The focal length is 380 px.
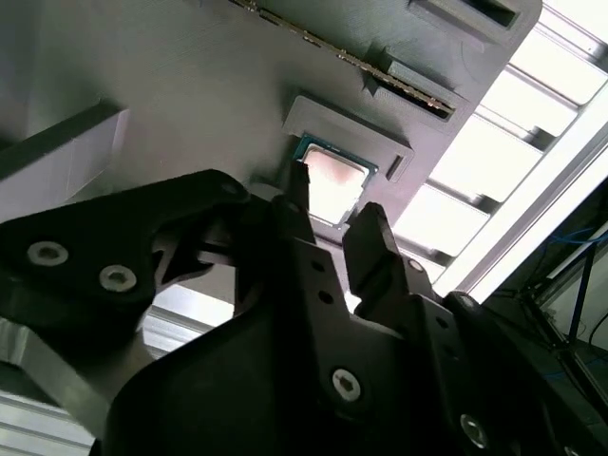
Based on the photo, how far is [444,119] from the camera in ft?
0.48

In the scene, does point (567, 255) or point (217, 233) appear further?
point (567, 255)

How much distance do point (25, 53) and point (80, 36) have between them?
0.090ft

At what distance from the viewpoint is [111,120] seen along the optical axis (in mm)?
164

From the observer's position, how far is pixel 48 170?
0.13m

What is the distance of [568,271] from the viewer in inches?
42.51

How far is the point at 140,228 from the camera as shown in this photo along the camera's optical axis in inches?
3.28

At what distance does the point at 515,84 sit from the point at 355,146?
7.7 centimetres

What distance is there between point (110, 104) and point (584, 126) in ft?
0.72

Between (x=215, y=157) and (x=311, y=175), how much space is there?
49 mm

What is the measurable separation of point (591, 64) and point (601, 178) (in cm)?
5.9

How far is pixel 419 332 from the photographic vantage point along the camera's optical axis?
0.292ft

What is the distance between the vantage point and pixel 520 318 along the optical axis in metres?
1.17

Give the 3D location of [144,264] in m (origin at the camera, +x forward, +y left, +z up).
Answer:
(0.075, 0.032, -0.008)

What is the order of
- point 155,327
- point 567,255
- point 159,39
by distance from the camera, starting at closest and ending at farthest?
point 159,39 < point 155,327 < point 567,255

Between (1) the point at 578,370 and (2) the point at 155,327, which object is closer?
(2) the point at 155,327

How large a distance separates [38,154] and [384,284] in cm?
12.2

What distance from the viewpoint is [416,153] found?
7.00 inches

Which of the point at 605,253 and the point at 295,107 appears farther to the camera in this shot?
the point at 605,253

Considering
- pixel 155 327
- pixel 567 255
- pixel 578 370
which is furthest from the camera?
pixel 567 255

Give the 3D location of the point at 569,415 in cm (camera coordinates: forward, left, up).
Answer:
(8.5, -6.1, -4.3)

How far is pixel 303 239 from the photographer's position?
0.10 m

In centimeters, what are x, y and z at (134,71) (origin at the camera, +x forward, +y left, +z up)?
(16.3, 7.4, 6.7)
